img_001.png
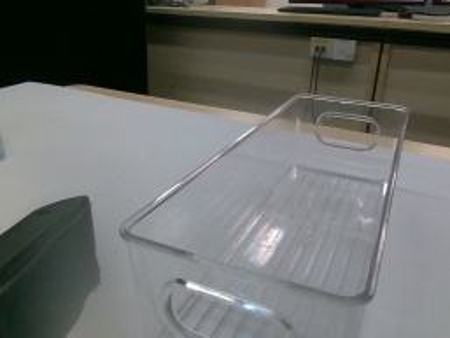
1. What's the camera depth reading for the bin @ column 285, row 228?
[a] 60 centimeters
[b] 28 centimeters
b
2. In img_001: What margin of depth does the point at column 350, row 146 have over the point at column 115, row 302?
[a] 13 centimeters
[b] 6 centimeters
a
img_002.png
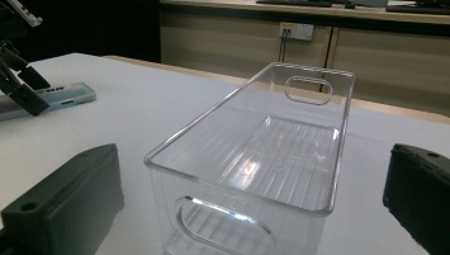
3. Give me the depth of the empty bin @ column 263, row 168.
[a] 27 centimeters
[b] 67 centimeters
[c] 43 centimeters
a
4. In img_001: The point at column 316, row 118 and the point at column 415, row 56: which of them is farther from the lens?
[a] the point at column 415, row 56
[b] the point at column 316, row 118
a
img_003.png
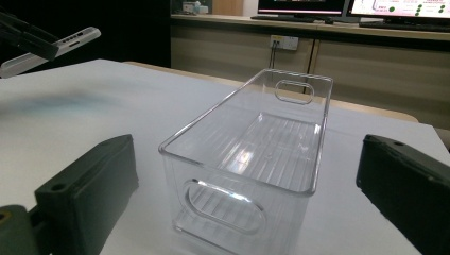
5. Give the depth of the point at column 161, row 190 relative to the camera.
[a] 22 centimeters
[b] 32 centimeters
a
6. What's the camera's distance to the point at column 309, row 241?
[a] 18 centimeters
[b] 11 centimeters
a
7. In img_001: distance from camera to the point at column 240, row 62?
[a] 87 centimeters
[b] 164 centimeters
b
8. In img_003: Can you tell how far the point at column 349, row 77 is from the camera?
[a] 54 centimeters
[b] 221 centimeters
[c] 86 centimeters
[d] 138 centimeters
d
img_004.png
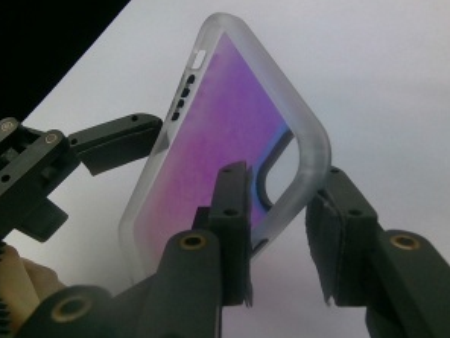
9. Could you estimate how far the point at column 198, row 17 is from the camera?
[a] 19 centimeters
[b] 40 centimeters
b
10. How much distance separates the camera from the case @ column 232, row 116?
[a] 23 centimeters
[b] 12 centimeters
b
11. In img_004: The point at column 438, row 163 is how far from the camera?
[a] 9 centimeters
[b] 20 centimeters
b
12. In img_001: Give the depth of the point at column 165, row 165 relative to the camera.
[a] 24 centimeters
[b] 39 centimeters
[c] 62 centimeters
b
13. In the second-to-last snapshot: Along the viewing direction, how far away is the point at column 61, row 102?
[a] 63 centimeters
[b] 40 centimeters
b
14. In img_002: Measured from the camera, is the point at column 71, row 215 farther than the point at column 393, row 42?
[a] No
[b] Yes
a
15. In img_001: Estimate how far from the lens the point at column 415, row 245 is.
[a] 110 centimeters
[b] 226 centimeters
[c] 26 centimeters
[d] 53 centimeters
c
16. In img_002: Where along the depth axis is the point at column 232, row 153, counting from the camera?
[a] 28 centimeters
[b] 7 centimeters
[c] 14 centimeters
a
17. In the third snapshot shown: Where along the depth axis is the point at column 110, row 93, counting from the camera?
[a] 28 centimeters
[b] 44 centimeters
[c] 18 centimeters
b
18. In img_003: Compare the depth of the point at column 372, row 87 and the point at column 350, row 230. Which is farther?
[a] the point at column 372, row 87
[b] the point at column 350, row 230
a
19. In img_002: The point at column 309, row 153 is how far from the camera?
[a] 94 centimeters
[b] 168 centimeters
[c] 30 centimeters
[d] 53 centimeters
c
